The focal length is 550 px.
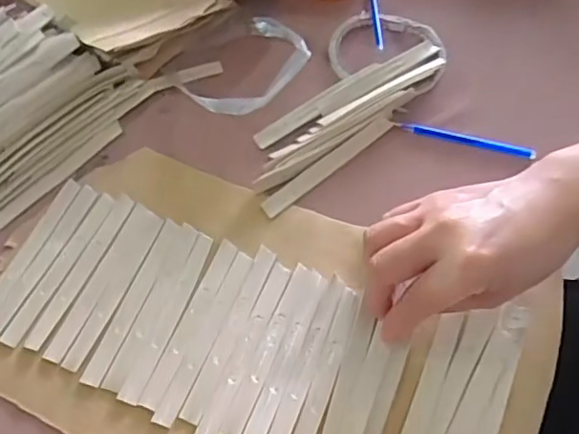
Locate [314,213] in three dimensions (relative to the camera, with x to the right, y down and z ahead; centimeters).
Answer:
(1.8, -0.2, 38.7)

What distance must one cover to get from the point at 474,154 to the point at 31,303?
0.326 meters

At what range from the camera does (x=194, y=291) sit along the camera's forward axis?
362mm

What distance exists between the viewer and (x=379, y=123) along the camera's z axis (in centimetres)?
41.5

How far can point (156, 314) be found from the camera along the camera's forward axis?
355 mm

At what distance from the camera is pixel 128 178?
400 mm

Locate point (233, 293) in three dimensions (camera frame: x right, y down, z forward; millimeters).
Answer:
(-37, 50, 361)

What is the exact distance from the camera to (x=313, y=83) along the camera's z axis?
437mm

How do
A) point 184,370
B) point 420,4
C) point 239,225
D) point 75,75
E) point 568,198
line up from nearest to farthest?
point 568,198 < point 184,370 < point 239,225 < point 75,75 < point 420,4

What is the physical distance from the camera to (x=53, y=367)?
0.341 m

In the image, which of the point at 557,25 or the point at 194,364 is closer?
the point at 194,364

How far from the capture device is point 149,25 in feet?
1.441

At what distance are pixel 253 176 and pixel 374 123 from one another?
9.9 centimetres

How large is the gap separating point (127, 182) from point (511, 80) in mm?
311

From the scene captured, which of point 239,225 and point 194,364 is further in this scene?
point 239,225

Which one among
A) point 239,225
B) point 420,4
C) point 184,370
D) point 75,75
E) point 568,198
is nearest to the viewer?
point 568,198

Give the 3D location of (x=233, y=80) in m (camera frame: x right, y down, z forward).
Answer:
(-0.048, -0.116, 0.471)

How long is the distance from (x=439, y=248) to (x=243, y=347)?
135mm

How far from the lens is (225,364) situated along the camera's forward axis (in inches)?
13.35

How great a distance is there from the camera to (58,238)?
38.2 cm

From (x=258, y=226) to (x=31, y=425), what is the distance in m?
0.185

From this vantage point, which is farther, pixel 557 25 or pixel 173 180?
pixel 557 25

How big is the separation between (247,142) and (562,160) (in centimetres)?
21.4
